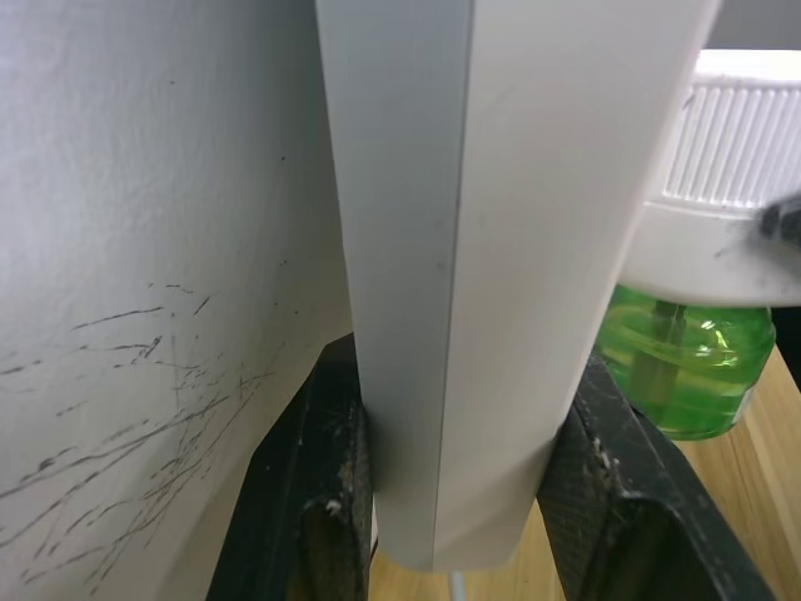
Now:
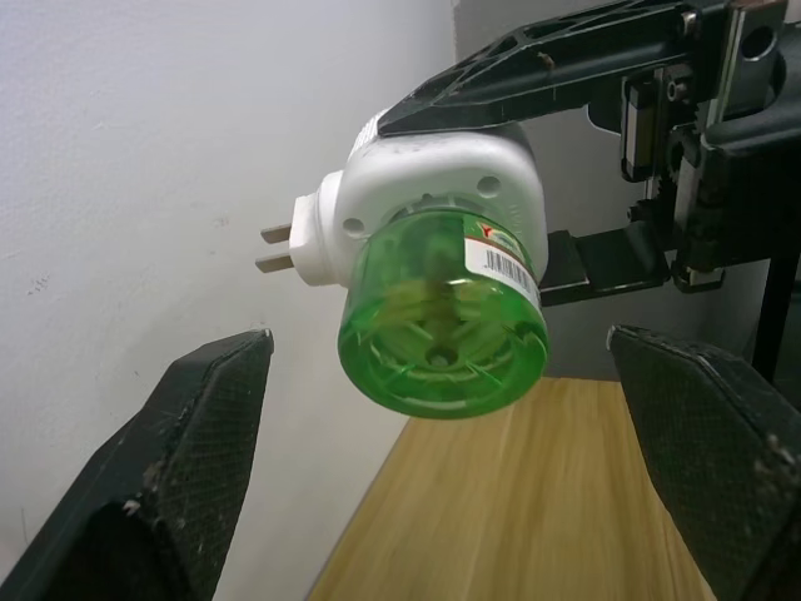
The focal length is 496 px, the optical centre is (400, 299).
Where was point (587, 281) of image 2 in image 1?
out of view
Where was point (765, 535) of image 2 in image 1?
on the gripper
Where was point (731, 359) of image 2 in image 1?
on the gripper
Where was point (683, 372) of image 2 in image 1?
on the gripper
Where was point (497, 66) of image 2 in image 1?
out of view
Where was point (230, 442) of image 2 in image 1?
on the gripper
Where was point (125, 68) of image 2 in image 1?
out of view
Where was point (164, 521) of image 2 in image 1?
on the gripper
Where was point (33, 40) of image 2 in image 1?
out of view
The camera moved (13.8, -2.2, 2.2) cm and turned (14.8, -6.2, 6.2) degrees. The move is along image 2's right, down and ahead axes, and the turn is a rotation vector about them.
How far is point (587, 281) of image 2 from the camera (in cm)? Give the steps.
In image 1: out of view, so can't triangulate
Depth ≈ 14.2 cm
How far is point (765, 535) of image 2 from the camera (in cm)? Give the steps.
In image 1: it moves with the camera, so can't triangulate
Depth ≈ 6.1 cm
